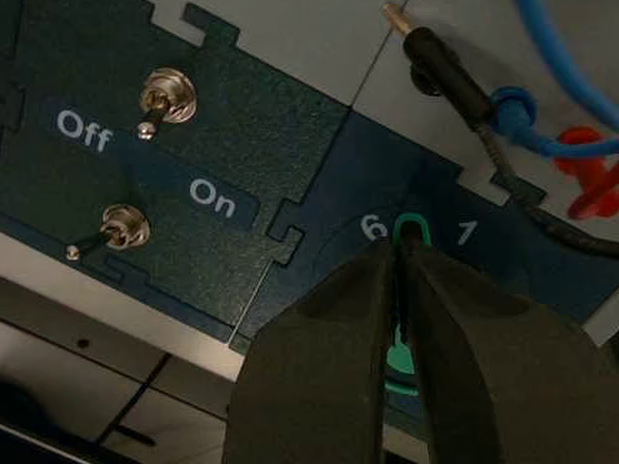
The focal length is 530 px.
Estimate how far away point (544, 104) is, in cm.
14.3
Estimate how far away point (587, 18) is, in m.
0.13
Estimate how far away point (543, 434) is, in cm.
6.9
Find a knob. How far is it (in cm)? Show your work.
Location: (168, 95)
Opposite edges: (140, 102), (196, 107)
Size in pixels = √((196 - 140)² + (107 - 102)²) = 56 px
Actual size ≈ 1.6 cm
Distance = focal length · actual size / size in pixels = 530 · 1.6 / 56 = 15.1 cm
